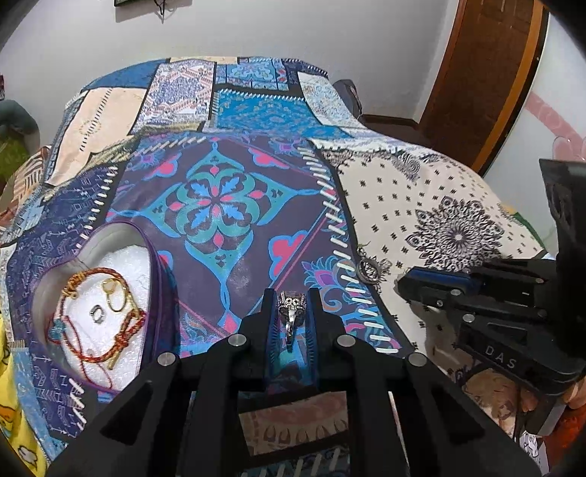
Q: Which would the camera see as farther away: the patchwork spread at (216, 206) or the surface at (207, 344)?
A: the patchwork spread at (216, 206)
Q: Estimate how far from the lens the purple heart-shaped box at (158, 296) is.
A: about 10.2 cm
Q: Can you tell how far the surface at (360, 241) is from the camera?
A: about 18.6 cm
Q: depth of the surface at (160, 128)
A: about 28.4 cm
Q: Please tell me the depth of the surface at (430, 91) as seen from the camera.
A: about 146.3 cm
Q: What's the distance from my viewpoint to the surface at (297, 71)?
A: about 54.4 cm
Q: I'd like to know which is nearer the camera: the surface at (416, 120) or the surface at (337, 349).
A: the surface at (337, 349)
